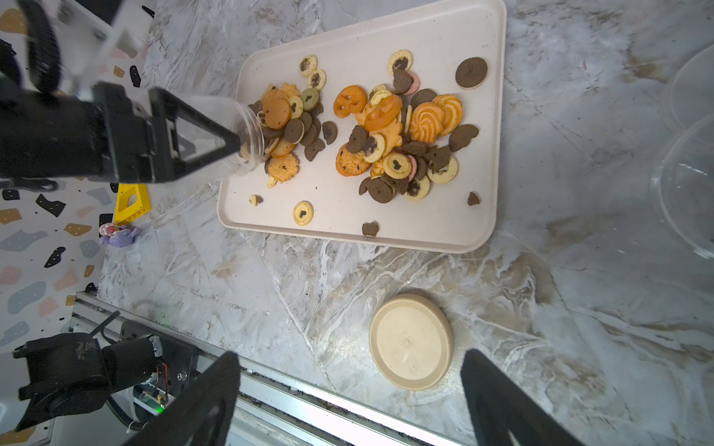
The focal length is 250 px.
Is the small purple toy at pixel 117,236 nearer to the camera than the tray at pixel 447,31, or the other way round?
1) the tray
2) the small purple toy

1)

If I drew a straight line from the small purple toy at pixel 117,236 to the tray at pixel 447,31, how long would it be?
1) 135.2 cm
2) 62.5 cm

2)

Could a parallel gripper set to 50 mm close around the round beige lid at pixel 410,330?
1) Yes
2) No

2)

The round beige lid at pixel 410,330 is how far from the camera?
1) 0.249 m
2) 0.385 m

1)

